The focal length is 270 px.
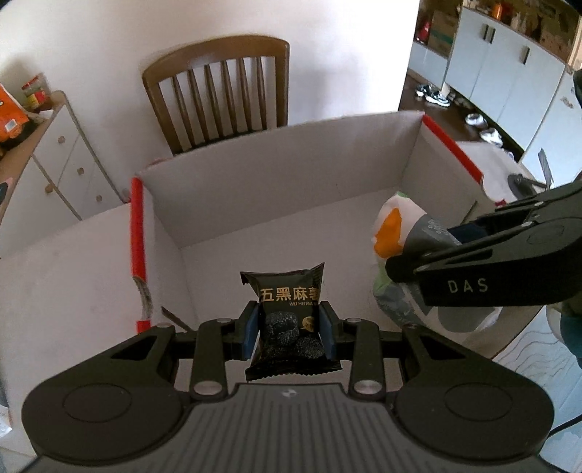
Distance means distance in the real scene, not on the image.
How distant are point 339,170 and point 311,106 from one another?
85.3 centimetres

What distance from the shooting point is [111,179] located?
91.3 centimetres

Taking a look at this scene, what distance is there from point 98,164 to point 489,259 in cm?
112.1

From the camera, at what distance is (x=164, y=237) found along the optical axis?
22.4 centimetres

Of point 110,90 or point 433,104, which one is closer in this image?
point 110,90

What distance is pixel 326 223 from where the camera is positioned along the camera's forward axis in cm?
28.8

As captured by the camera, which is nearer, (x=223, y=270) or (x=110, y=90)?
(x=223, y=270)

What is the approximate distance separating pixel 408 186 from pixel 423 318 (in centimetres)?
19.6

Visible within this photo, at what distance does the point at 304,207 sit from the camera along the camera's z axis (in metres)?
0.292

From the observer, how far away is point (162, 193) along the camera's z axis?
20.7 cm

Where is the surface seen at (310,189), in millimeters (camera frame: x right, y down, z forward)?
(22, -54, 272)

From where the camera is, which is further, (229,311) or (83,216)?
(83,216)

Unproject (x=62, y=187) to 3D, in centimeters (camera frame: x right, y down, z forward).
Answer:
(-62.8, -15.2, 55.1)

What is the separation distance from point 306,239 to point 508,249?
0.692 feet

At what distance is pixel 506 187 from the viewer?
1.079 feet

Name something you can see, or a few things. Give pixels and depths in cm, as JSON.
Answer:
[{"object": "black snack packet", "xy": [289, 317], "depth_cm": 13.7}]

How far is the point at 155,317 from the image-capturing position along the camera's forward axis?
14.0cm

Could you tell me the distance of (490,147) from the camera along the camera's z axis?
0.384 m
